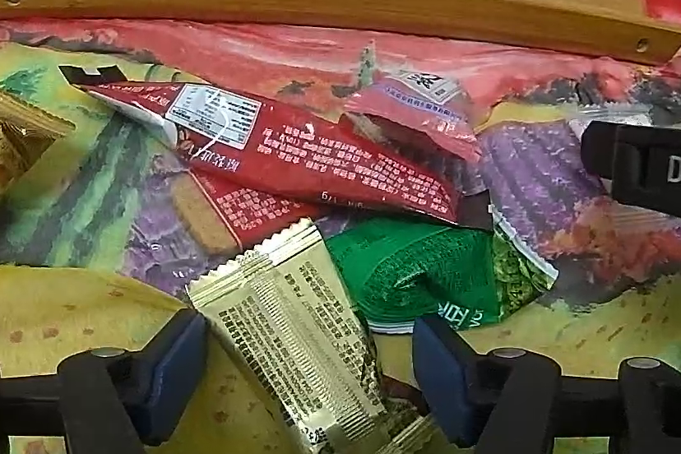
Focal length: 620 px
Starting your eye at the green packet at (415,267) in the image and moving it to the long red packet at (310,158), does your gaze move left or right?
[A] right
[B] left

B

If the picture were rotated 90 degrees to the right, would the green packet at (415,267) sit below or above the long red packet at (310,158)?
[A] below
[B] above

A

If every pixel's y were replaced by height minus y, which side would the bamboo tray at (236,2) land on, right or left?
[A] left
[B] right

A

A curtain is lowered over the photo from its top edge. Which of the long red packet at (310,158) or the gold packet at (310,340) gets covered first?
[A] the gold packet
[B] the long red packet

B

